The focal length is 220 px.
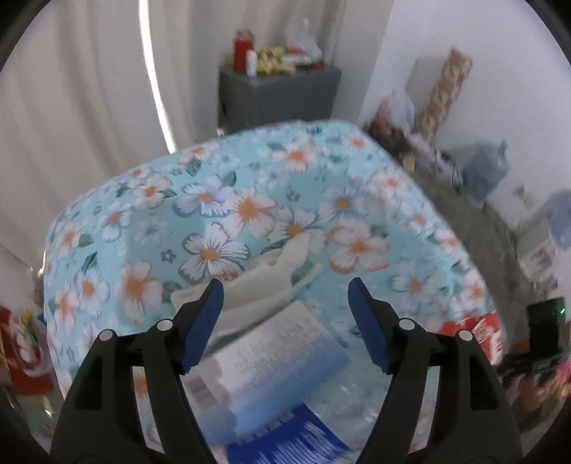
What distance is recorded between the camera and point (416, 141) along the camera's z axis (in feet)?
3.62

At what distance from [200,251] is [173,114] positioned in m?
0.78

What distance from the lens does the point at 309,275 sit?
228mm

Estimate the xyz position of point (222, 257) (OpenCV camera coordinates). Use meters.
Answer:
(-0.069, 0.031, 0.227)

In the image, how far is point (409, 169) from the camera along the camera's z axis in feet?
3.63

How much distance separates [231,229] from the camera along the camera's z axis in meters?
0.25

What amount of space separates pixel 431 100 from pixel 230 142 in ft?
4.49

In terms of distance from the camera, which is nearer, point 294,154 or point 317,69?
point 294,154

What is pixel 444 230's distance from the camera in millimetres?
294

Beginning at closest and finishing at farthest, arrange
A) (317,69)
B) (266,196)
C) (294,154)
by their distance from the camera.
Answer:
(266,196) → (294,154) → (317,69)

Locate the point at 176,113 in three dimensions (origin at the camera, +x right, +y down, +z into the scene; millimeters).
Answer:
(-445, -464, 721)

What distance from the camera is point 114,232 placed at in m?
0.23

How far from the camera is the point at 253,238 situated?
24.3 centimetres

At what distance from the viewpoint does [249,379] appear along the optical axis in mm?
145

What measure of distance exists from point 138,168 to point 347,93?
3.967ft

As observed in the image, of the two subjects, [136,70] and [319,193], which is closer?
[319,193]

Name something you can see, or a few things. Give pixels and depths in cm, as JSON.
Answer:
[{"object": "floral table", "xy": [228, 214], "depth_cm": 25.5}, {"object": "tissue", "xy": [271, 282], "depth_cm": 21.5}]

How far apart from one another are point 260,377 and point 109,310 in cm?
18.3
